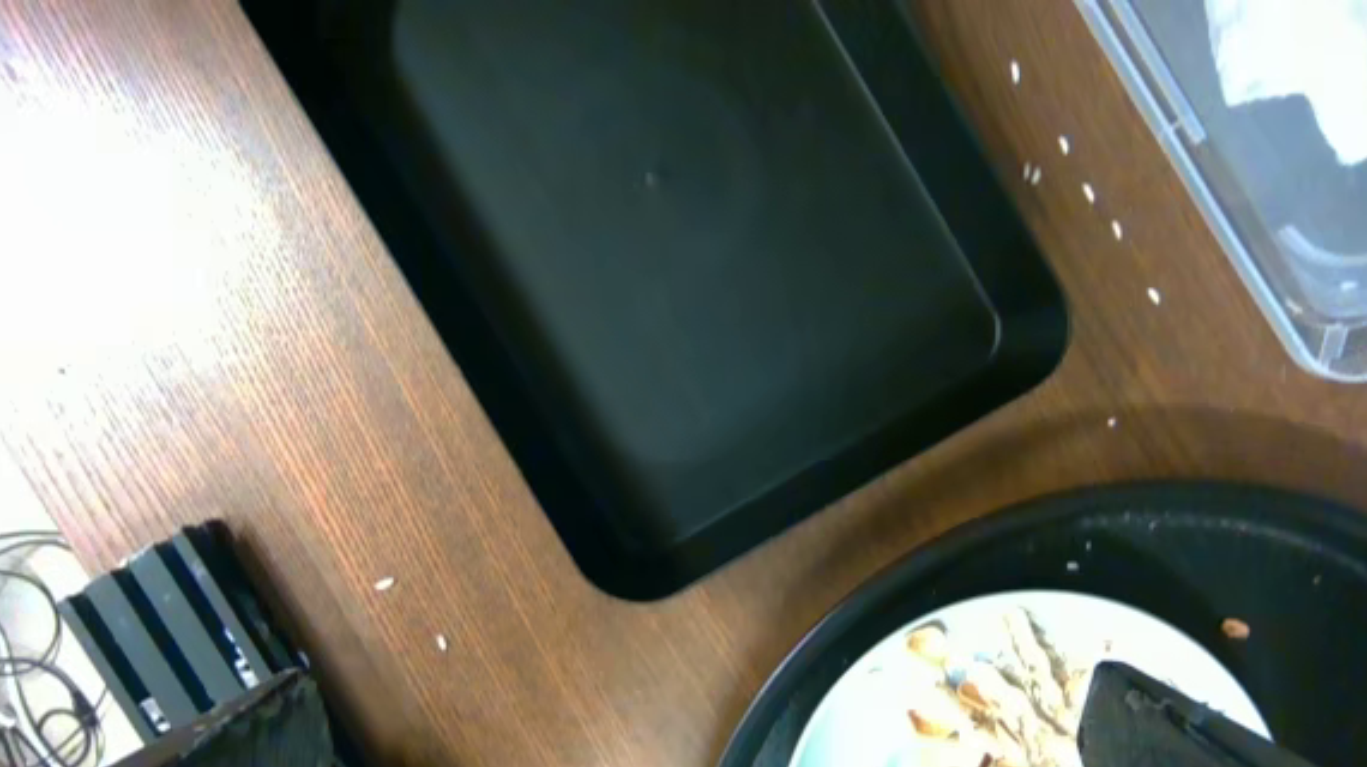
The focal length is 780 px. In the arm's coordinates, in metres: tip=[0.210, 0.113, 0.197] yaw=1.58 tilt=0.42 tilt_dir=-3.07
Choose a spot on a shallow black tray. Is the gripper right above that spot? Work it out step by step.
Shallow black tray: at (687, 202)
Where the gripper would land: (722, 498)
Offset right in the image ~ -0.015 m
Offset up in the image ~ 0.113 m
Image right, in the arm's axes = (cos(yaw), sin(yaw)) = (cos(1.58), sin(1.58)) = (-0.009, 1.000)
Image up, in the arm's axes = (-sin(yaw), cos(yaw)) = (-1.000, -0.009)
Move = offset right * image right + offset up * image up = -0.015 * (-0.009, 1.000) + 0.113 * (-1.000, -0.009) = (-0.113, -0.016) m
Goal = tip + move = (0.210, 0.113) + (-0.113, -0.016) = (0.097, 0.097) m
Length of the move = sqrt((-0.113)**2 + (-0.016)**2) = 0.114 m
Lined up (within 0.02 m)? 0.114 >= 0.02, so no
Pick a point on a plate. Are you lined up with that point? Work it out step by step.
Plate: at (857, 739)
Where the gripper would land: (722, 498)
Offset right in the image ~ 0.052 m
Offset up in the image ~ -0.090 m
Image right, in the arm's axes = (cos(yaw), sin(yaw)) = (cos(1.58), sin(1.58)) = (-0.009, 1.000)
Image up, in the arm's axes = (-sin(yaw), cos(yaw)) = (-1.000, -0.009)
Move = offset right * image right + offset up * image up = 0.052 * (-0.009, 1.000) + (-0.090) * (-1.000, -0.009) = (0.090, 0.053) m
Goal = tip + move = (0.210, 0.113) + (0.090, 0.053) = (0.300, 0.166) m
Length of the move = sqrt(0.090**2 + 0.053**2) = 0.104 m
Lined up (within 0.02 m)? 0.104 >= 0.02, so no
